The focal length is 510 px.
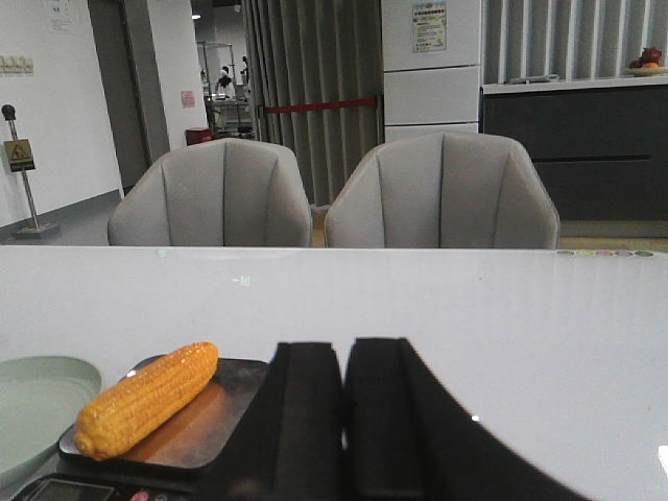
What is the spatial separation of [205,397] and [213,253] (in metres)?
0.537

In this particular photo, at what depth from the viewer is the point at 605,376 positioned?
497mm

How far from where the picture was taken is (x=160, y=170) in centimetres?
127.1

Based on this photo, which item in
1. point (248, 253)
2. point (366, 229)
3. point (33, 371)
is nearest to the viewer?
point (33, 371)

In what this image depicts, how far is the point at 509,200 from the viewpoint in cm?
106.2

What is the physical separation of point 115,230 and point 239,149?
1.145ft

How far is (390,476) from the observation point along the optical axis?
0.256 feet

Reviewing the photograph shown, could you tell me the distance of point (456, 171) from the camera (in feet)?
3.779

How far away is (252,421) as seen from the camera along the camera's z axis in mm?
87

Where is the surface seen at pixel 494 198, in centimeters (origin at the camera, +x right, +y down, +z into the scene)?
(34.8, -8.4, 109.8)

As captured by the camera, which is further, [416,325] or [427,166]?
[427,166]

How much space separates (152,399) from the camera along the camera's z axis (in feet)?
1.283

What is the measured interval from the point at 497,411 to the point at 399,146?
0.831 metres

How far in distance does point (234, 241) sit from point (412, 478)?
123.0cm

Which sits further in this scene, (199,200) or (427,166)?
(199,200)

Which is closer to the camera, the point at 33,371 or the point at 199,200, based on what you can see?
the point at 33,371

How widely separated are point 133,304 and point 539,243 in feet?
2.408

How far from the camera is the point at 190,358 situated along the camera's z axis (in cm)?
43.2

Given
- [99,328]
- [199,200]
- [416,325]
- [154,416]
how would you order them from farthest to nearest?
[199,200]
[99,328]
[416,325]
[154,416]

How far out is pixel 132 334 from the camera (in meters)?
0.652

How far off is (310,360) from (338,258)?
772 mm

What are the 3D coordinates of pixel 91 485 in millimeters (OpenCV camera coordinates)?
(-171, 177, 370)

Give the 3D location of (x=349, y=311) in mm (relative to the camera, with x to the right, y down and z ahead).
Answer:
(24, 96, 671)
